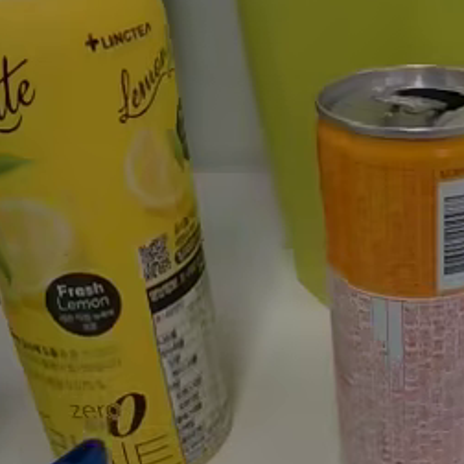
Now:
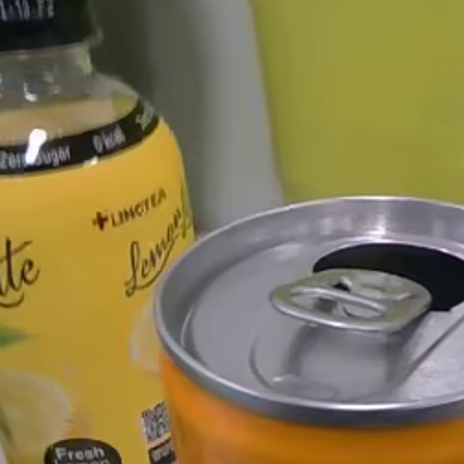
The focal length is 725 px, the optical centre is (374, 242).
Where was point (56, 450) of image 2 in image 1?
[57, 286]
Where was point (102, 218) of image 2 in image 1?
[93, 40]
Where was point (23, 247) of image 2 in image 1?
[19, 67]
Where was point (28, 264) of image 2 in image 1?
[24, 84]
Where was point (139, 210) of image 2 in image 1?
[127, 37]
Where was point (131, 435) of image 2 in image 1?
[130, 271]
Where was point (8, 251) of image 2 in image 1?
[5, 71]
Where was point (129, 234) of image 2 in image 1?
[120, 60]
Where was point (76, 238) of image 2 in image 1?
[69, 58]
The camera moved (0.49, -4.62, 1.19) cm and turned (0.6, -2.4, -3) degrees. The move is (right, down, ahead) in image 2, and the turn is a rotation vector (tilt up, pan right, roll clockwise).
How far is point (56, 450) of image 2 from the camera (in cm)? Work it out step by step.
Same point in image 1: (57, 286)
Lens distortion: small
Corrected for the turn = (57, 286) rotated by (-0.6, 2.4, 3) degrees = (90, 277)
Parallax in y = 277 - 450 = -173 px
Pixels from centre = 277 - 242 = 35 px
Depth = (focal length · move down - pixels from centre · move ahead) / parallax = (725 · (-4.62) - 35 · 1.19) / (-173) = (-3349.5 - 41.65) / (-173) = -3391.15 / (-173) = 19.6 cm
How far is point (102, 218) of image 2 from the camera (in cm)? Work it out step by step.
Same point in image 1: (93, 40)
Lens distortion: small
Corrected for the turn = (93, 40) rotated by (-0.6, 2.4, 3) degrees = (139, 38)
Parallax in y = 38 - 218 = -180 px
Pixels from centre = 38 - 242 = -204 px
Depth = (focal length · move down - pixels from centre · move ahead) / parallax = (725 · (-4.62) - (-204) · 1.19) / (-180) = (-3349.5 - (-242.76)) / (-180) = -3106.74 / (-180) = 17.3 cm
